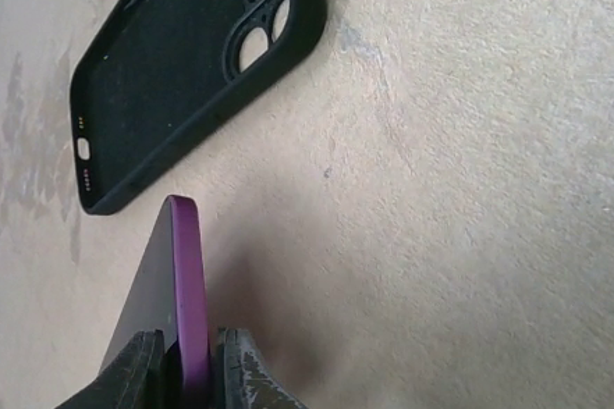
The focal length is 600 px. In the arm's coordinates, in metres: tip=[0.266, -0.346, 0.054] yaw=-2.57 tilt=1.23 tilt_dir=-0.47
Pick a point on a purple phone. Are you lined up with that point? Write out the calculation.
Purple phone: at (167, 291)
Spot straight below the gripper: (307, 338)
Error right in the picture ≈ -0.006 m
Error up in the picture ≈ 0.012 m
Picture right, in the arm's axes = (cos(yaw), sin(yaw)) = (cos(-2.57), sin(-2.57)) = (-0.841, -0.541)
Picture up, in the arm's axes = (-sin(yaw), cos(yaw)) = (0.541, -0.841)
Move = error right * picture right + error up * picture up = -0.006 * (-0.841, -0.541) + 0.012 * (0.541, -0.841) = (0.012, -0.007) m
New position = tip + move = (0.266, -0.346) + (0.012, -0.007) = (0.278, -0.353) m
Distance to move = sqrt(0.012^2 + (-0.007)^2) = 0.014 m
Lined up (within 0.02 m)? 0.014 < 0.02, so yes
